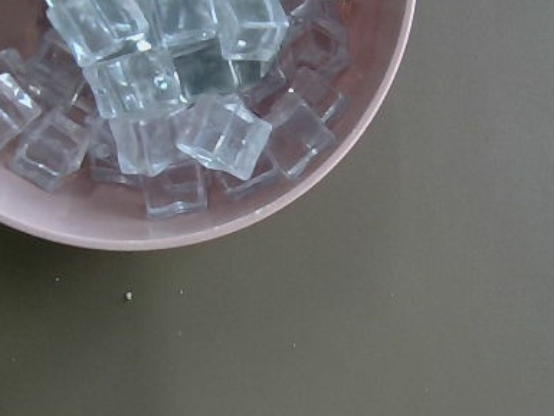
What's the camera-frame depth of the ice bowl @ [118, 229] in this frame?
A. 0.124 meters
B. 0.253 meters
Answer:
B
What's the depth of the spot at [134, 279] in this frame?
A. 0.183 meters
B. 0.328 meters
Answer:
B
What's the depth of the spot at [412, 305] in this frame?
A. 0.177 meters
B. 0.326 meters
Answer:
B
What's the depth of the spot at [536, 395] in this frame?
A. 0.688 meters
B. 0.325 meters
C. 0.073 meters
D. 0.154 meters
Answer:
B
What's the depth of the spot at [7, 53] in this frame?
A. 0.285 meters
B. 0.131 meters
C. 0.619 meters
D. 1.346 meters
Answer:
A
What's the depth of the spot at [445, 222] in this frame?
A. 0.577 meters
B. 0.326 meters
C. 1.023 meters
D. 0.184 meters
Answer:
B
